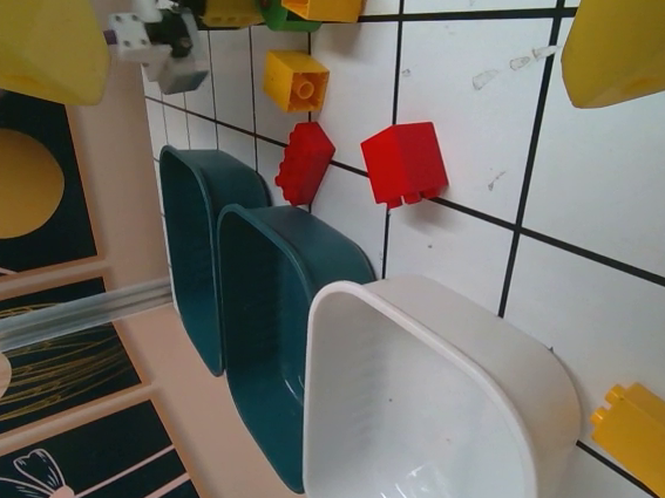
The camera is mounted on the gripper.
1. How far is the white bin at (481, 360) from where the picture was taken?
Measured from the camera, the white bin at (481, 360) is 8.2 inches away.
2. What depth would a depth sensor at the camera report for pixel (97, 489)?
The depth of pixel (97, 489) is 21.6 inches.
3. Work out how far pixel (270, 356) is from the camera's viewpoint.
In this image, the depth of pixel (270, 356) is roughly 19.9 inches.
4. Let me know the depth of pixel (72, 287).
The camera is separated from pixel (72, 287) by 33.5 inches.
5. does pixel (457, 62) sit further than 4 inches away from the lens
yes
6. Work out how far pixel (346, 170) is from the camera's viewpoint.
In this image, the depth of pixel (346, 170) is roughly 13.7 inches.
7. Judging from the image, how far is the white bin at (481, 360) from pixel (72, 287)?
The 3D distance between the white bin at (481, 360) and pixel (72, 287) comes to 33.1 inches.
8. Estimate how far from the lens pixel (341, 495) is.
The z-distance from the camera to pixel (341, 495) is 14.8 inches.
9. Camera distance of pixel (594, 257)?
The camera sees pixel (594, 257) at a depth of 8.2 inches.
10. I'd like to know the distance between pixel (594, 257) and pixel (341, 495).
Going straight from pixel (594, 257) to pixel (341, 495) covers 11.2 inches.
